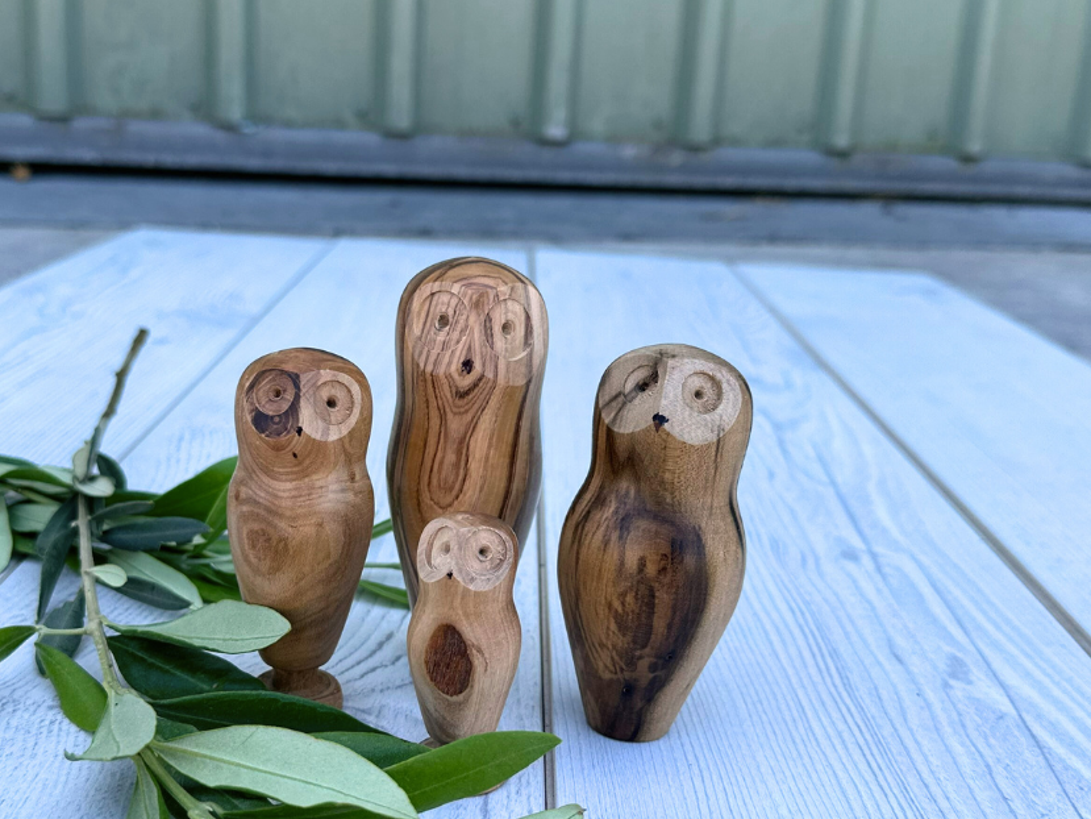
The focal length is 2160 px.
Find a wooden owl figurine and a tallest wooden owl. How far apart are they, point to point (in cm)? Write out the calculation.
Wooden owl figurine: at (656, 535), depth ≈ 51.6 cm
Tallest wooden owl: at (467, 400), depth ≈ 52.1 cm
Difference in the image plane ≈ 5.6 cm
Depth difference = 52.1 - 51.6 = 0.5 cm
Total distance = √(difference in the image plane² + depth difference²) = √(5.6² + 0.5²) = 5.6 cm
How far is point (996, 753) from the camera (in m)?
0.558
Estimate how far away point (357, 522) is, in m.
0.515
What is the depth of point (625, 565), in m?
0.518
